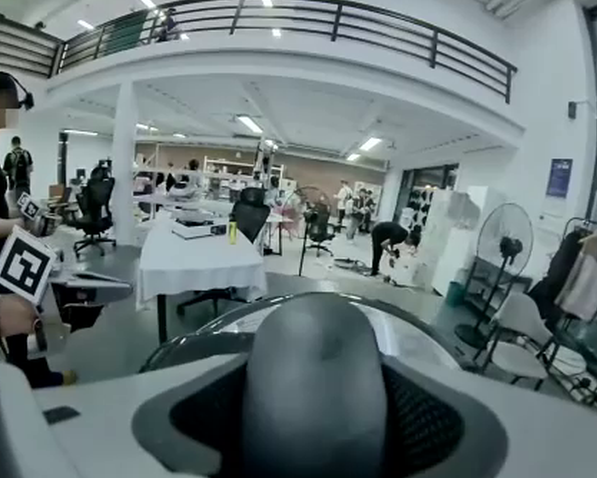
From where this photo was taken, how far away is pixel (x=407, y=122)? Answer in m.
The camera is 3.208 metres from pixel (x=407, y=122).
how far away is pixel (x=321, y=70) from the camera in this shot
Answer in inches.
The depth is 80.8 inches.
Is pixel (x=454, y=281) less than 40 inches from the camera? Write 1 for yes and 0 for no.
0
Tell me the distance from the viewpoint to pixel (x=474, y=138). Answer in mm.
Maybe 2764 millimetres.
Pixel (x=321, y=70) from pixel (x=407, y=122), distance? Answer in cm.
I'd say 198.3 centimetres.
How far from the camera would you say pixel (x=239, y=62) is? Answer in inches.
The depth is 82.4 inches.
